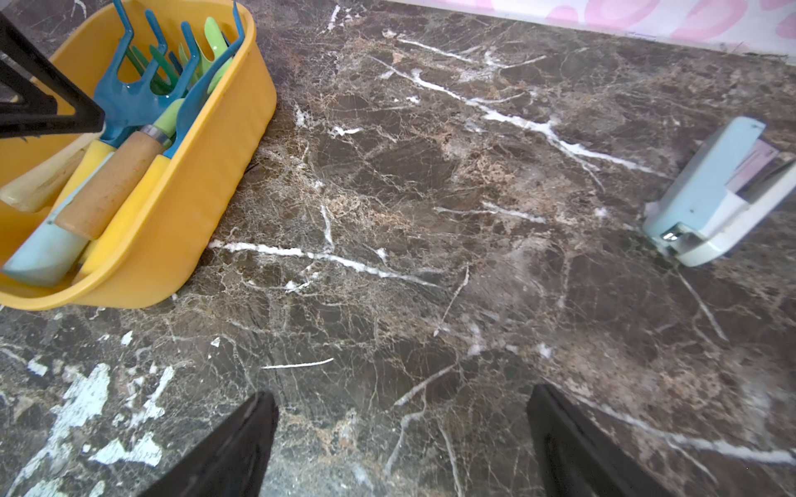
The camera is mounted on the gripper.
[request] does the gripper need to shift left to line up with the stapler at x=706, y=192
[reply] no
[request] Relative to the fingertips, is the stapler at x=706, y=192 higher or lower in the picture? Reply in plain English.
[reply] In the picture, the stapler at x=706, y=192 appears higher than the fingertips.
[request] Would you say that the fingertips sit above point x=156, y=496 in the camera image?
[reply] Yes.
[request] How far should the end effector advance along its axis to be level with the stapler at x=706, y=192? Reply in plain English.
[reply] Looking down the gripper's axis, the fingertips are behind the stapler at x=706, y=192 by 0.111 metres.
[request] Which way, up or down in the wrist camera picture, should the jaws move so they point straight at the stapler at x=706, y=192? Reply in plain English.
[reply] In the gripper's camera frame, the direction toward the stapler at x=706, y=192 is up.
